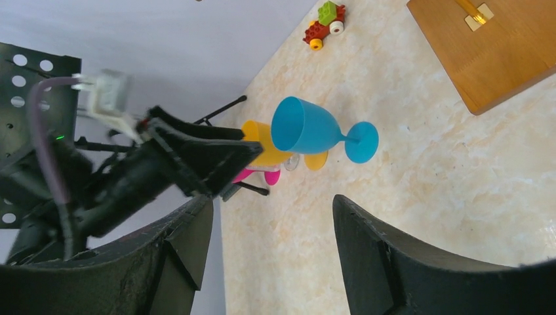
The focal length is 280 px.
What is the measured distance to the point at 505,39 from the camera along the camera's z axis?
1.057ft

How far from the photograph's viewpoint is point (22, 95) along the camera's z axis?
0.589 meters

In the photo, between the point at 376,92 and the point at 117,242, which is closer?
the point at 117,242

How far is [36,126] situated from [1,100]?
1.620 ft

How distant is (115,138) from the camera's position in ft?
3.050

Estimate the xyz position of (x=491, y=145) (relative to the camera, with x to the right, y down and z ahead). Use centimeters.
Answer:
(25.8, -1.7, 34.0)

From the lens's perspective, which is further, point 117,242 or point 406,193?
point 406,193

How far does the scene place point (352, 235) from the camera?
0.358 ft

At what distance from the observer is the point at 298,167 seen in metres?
0.651

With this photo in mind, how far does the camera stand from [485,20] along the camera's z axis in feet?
1.120

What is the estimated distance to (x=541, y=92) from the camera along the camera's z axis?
12.08 inches

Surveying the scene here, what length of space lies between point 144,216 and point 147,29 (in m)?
0.556

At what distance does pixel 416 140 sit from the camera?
1.383 ft

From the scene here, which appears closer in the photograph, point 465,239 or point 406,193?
point 465,239

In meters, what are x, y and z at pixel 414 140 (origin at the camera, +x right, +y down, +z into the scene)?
(0.205, -0.028, 0.423)

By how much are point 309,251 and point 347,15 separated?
0.490m

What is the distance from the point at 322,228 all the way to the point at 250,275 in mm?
320

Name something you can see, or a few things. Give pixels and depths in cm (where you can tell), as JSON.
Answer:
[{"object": "blue glass", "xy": [305, 124]}, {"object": "small toy car", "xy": [324, 23], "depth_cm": 57.2}]
